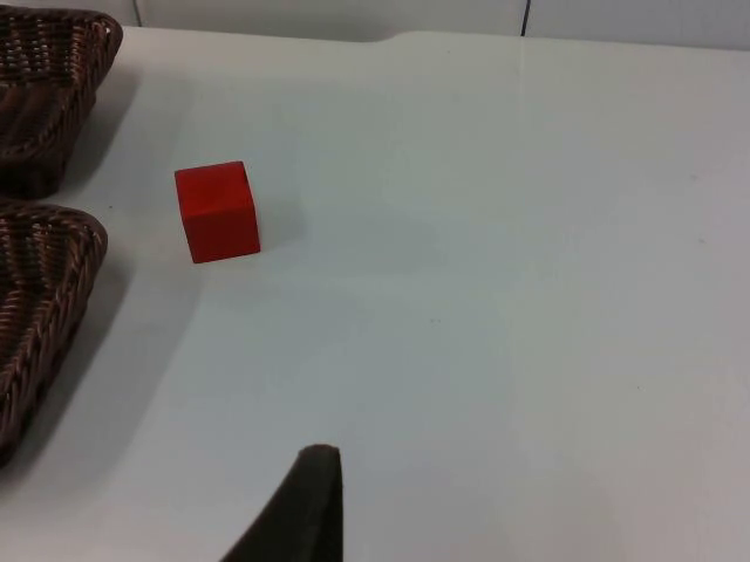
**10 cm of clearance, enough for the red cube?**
Yep.

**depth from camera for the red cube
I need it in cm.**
48.6 cm or so.

